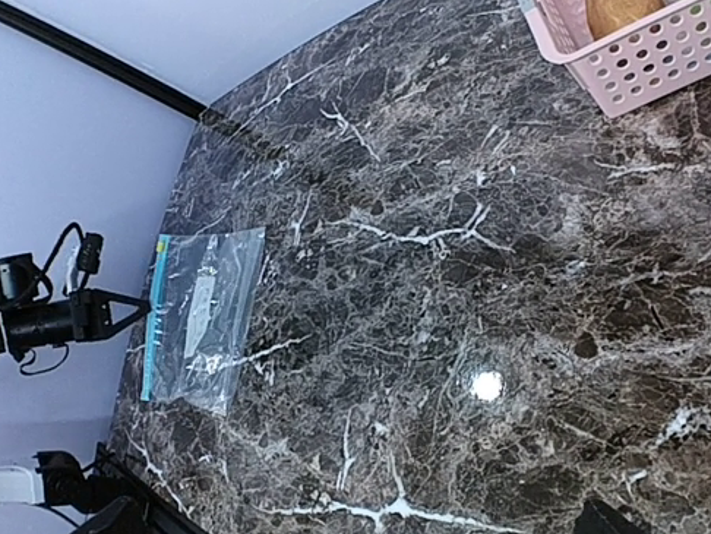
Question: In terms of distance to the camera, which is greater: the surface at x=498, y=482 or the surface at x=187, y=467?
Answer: I'd go with the surface at x=187, y=467.

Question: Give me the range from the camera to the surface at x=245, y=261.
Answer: Roughly 61.2cm.

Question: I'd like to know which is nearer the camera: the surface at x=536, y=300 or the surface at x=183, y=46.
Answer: The surface at x=536, y=300 is the nearer one.

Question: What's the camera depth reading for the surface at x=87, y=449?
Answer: I'd say 81.0cm.

